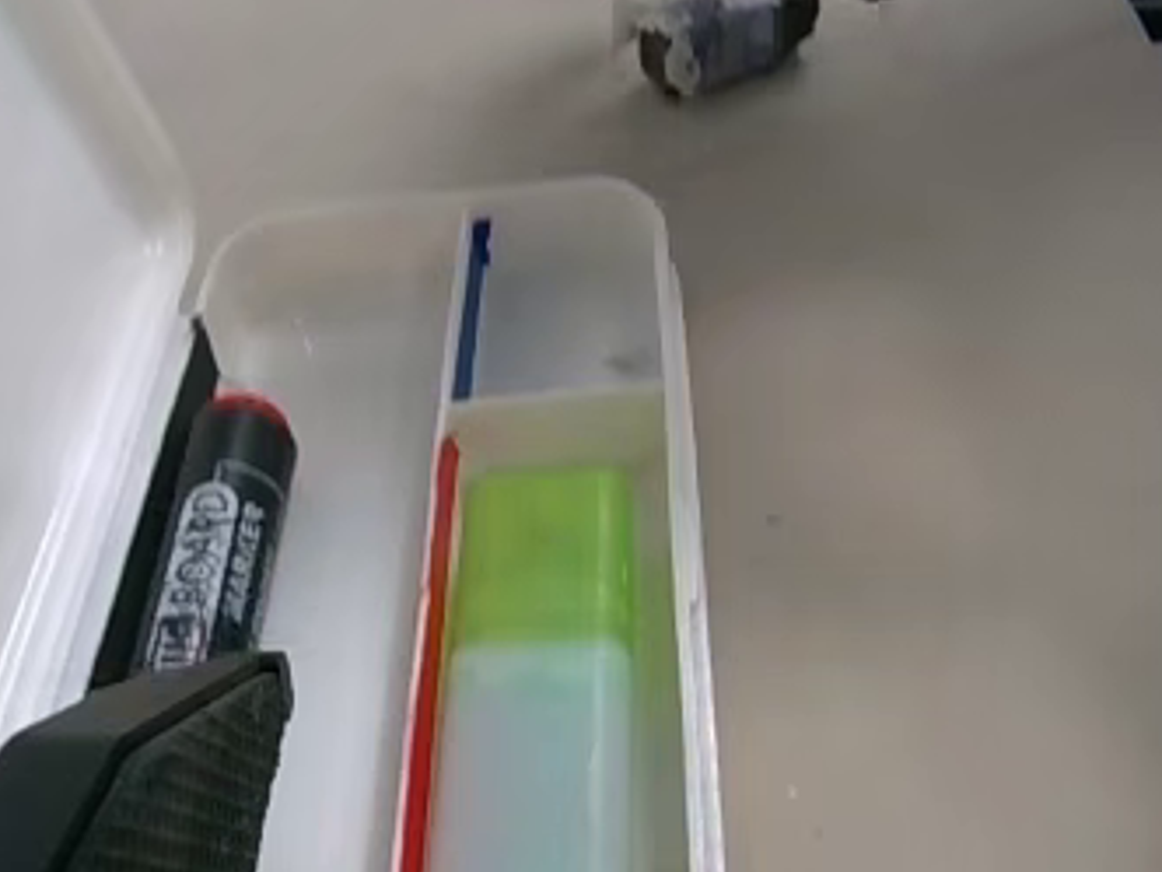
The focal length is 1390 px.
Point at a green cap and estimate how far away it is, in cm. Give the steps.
Pixel: (540, 572)
Opposite edges: (460, 558), (631, 558)
Size in the image = 631 − 460 = 171 px
Real size ≈ 2.5 cm
Distance from the camera = focal length × real size ÷ size in the image = 1390 × 2.5 ÷ 171 = 20.3 cm
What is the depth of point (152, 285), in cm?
23.8
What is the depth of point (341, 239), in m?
0.257
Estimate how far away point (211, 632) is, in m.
0.192
